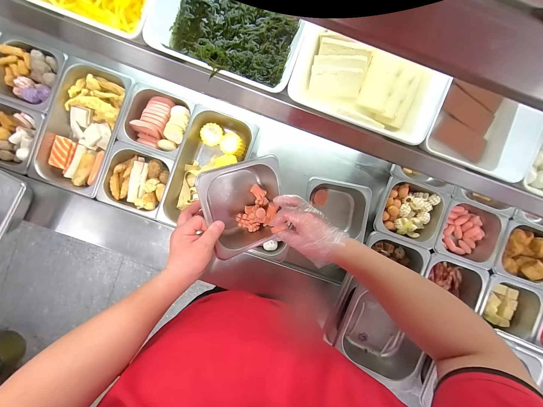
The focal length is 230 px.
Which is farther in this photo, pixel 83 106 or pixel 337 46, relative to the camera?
pixel 83 106

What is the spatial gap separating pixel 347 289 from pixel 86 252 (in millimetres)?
1524

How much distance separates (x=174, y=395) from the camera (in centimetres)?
22.1

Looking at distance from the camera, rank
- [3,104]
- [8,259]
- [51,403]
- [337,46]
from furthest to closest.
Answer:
[8,259] > [3,104] > [337,46] > [51,403]

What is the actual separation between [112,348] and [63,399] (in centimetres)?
5.7

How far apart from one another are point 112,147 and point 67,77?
21.9 centimetres

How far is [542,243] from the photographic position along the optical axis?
0.671 meters

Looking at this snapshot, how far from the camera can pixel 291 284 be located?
68.9cm

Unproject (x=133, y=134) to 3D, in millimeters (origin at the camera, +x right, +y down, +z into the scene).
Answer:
(-373, -188, 618)

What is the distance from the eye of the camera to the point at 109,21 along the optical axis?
321 mm

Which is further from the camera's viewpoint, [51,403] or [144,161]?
[144,161]

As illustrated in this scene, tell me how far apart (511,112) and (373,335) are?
1.565 feet

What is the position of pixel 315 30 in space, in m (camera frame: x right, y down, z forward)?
(0.061, -0.241, 0.317)

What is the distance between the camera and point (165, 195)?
0.593 meters

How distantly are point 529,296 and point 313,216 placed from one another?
73.9cm

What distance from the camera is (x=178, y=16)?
333mm

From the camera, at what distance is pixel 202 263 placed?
367 mm

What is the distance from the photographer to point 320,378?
0.251 metres

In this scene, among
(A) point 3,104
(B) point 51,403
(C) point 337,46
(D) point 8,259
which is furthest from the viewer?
(D) point 8,259

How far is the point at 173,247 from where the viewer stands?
36.6 cm

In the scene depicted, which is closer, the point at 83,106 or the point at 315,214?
the point at 315,214

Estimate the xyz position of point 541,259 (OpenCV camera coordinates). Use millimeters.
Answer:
(777, 162, 657)

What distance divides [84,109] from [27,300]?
143.8 cm
